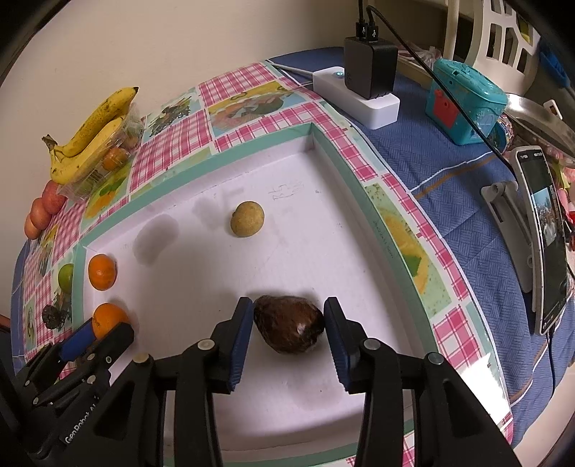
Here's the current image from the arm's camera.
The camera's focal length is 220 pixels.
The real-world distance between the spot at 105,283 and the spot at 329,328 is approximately 0.20 m.
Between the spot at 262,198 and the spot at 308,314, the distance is 0.10 m.
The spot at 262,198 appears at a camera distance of 0.18 m.
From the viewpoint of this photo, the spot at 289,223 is 0.16 m away.
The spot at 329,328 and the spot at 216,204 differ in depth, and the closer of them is the spot at 329,328.
